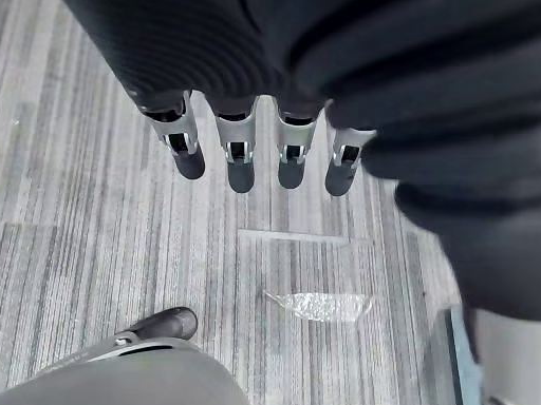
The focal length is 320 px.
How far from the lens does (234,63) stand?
0.283 ft

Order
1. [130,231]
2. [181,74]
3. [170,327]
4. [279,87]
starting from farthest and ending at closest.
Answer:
[130,231] → [170,327] → [279,87] → [181,74]

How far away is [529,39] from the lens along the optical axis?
50mm

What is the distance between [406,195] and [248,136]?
0.100 metres

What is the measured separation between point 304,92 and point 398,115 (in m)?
0.037

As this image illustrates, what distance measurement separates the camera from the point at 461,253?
0.093 m

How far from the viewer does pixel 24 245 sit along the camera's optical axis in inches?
23.26

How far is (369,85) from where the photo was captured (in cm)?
7.6

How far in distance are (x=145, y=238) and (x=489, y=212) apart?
633 millimetres

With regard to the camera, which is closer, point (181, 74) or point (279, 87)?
point (181, 74)

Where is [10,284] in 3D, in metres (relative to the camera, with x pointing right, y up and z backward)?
(-0.437, -0.140, -0.567)

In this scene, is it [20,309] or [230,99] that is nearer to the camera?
[230,99]

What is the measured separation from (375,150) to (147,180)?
0.637 metres

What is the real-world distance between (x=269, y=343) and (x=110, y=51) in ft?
2.002

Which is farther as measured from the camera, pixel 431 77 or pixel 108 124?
pixel 108 124

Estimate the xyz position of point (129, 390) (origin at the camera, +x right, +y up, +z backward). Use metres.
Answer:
(-0.085, -0.114, -0.192)

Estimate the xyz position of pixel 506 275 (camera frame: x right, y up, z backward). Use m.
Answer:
(0.071, -0.022, -0.088)

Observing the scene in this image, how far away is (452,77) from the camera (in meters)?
0.059

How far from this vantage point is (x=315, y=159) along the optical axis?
0.765 metres

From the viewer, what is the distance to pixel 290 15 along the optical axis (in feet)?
0.238

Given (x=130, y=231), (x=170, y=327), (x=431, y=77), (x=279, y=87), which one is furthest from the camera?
(x=130, y=231)

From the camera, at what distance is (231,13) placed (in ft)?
0.224

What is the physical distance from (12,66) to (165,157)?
33.7 centimetres
